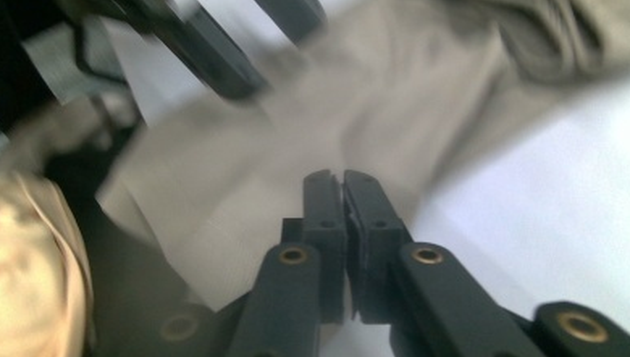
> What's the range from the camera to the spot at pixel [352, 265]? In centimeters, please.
8.4 centimetres
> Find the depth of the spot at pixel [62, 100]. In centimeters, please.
36.9 centimetres
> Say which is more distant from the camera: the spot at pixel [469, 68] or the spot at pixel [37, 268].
the spot at pixel [37, 268]
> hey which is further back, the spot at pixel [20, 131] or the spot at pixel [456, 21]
the spot at pixel [20, 131]
